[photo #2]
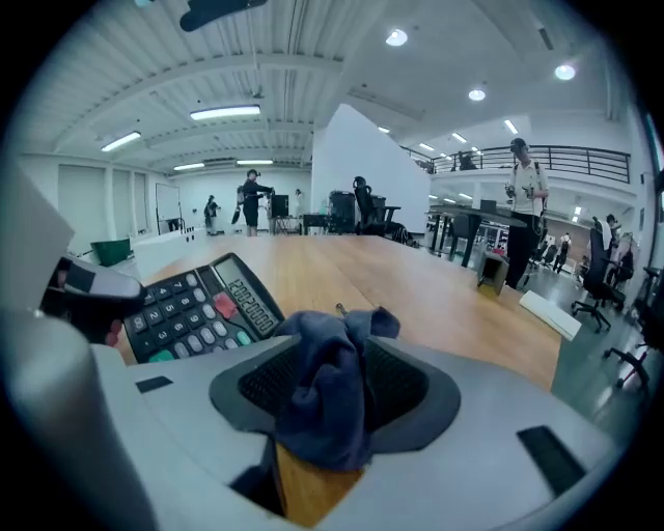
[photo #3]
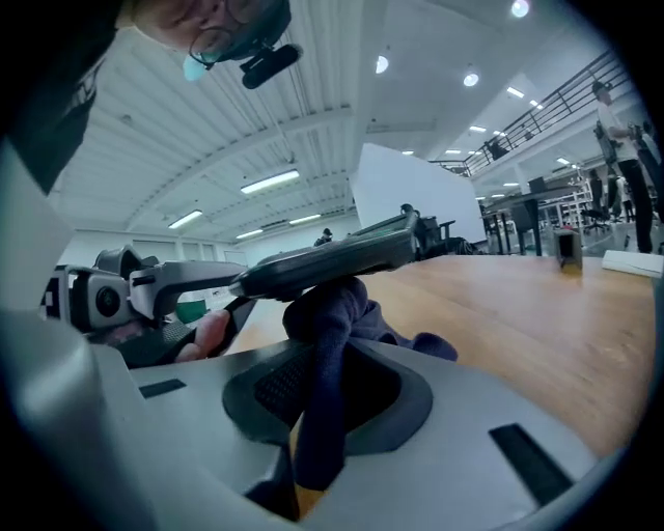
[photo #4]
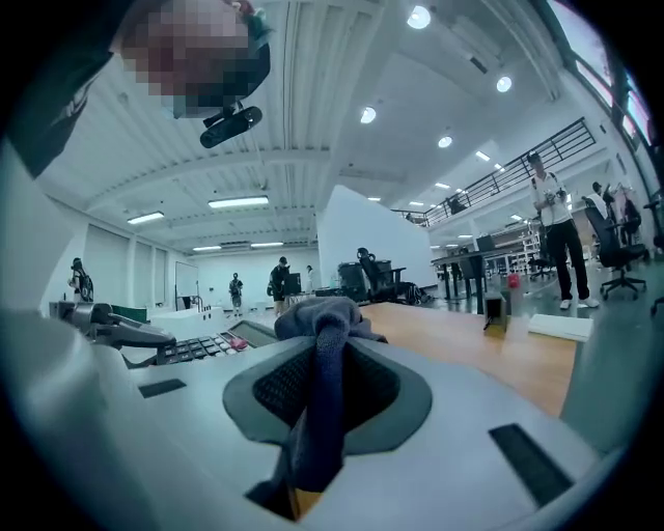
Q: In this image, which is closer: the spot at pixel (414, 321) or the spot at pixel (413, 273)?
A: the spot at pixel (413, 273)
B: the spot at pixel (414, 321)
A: B
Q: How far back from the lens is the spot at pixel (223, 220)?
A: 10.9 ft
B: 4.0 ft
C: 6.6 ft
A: A
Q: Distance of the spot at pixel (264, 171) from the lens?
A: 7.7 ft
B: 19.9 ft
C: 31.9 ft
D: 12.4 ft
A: A
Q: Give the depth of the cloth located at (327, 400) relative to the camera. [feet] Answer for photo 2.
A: 0.3 ft.
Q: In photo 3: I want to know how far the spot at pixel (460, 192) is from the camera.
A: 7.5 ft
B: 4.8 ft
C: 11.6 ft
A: C
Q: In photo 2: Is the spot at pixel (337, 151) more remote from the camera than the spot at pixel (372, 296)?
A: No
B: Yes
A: B
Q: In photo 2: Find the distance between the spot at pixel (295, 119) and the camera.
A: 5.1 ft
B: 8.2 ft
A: B
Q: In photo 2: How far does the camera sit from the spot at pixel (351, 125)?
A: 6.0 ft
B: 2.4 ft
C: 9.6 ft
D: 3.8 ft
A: C
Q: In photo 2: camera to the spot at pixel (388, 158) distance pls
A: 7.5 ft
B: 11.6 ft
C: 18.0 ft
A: B
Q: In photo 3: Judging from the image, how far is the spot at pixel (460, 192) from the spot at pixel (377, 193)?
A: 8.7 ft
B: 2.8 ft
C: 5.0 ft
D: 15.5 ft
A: A
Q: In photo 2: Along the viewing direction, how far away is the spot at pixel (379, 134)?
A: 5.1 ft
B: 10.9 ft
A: B
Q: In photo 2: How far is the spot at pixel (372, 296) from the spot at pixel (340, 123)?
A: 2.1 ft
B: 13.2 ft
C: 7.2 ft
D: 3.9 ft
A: B
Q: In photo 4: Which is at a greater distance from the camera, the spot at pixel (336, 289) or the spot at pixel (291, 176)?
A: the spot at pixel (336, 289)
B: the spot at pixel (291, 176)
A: B
